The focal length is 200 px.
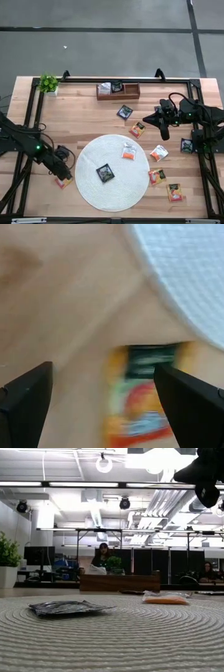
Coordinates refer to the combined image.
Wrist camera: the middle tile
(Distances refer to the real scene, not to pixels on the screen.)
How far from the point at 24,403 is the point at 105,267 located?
0.075 metres

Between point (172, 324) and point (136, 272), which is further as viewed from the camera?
point (172, 324)

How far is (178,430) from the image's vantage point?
8.7cm

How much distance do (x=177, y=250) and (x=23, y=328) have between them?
0.096 m

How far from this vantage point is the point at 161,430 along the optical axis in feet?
0.523

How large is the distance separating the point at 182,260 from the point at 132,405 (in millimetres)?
97

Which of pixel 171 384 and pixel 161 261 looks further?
pixel 161 261

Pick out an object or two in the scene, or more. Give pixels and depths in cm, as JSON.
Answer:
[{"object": "red-orange sachet", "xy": [138, 388], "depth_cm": 13.6}]

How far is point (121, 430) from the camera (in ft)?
0.461

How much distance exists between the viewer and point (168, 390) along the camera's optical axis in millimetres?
94

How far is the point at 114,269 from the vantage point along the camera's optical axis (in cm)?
10.7

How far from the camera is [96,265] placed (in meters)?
0.102

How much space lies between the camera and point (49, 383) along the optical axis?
9.8 centimetres

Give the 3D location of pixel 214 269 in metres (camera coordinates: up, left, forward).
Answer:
(0.043, -0.066, 0.137)

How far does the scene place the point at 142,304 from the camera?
0.121 m

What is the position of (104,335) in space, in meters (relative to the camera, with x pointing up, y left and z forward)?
(0.000, 0.004, 0.116)

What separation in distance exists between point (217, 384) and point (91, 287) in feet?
0.452

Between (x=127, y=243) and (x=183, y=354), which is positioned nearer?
(x=127, y=243)
